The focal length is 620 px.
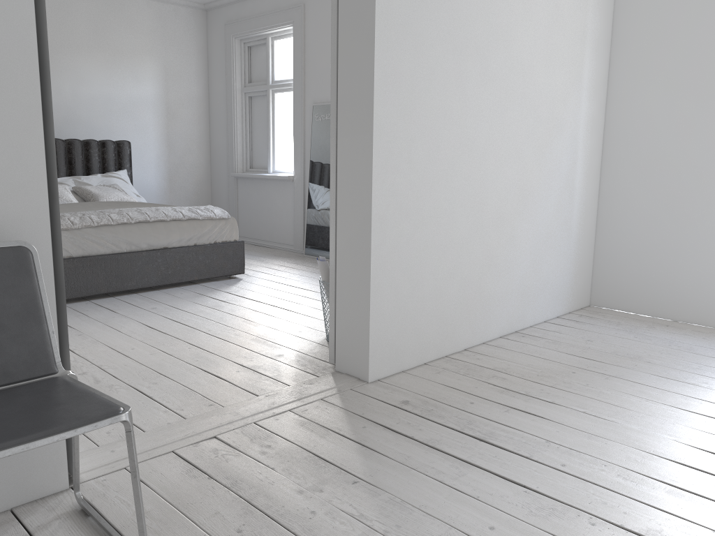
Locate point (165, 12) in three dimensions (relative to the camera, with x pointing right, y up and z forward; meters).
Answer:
(-2.20, 2.91, 7.09)

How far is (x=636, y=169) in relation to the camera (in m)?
4.12

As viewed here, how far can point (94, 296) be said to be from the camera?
14.7ft

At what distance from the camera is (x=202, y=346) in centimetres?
337

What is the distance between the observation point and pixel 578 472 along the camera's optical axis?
2065mm

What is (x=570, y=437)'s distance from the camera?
2.33m

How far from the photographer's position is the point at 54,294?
5.96 ft

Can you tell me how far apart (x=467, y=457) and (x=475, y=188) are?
155 centimetres

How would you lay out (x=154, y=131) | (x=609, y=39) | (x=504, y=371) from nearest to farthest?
(x=504, y=371) < (x=609, y=39) < (x=154, y=131)

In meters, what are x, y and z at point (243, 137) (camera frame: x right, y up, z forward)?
(-1.35, 1.52, 7.33)

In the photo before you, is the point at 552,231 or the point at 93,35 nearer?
the point at 552,231

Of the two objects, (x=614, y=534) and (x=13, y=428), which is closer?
(x=13, y=428)

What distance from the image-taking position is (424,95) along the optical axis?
2.87m

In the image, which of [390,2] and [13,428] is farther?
[390,2]

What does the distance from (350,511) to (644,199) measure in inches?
126

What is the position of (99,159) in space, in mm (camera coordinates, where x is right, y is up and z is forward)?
(-2623, 1082, 6296)

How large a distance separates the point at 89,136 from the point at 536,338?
209 inches

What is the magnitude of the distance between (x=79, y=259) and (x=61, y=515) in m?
2.82

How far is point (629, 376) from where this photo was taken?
299 centimetres

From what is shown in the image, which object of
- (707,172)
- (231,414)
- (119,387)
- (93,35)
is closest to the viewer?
(231,414)

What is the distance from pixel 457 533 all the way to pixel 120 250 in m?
3.51

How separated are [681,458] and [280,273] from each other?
3845mm

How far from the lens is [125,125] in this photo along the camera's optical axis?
273 inches
